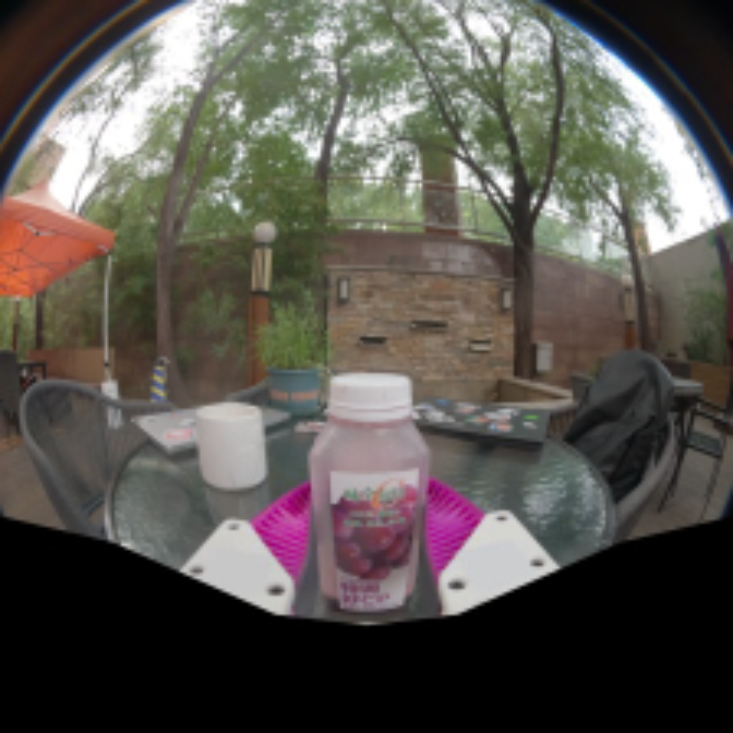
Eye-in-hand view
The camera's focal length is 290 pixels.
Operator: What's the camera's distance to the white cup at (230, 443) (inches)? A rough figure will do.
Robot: approx. 12 inches
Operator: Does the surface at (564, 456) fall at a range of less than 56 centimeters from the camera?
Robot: yes
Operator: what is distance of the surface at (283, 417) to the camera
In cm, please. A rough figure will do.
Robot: approx. 63 centimeters
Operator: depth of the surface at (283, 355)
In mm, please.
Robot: approx. 672 millimeters
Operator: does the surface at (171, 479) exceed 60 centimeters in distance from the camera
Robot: no
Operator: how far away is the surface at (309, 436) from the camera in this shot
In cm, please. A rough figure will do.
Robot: approx. 53 centimeters
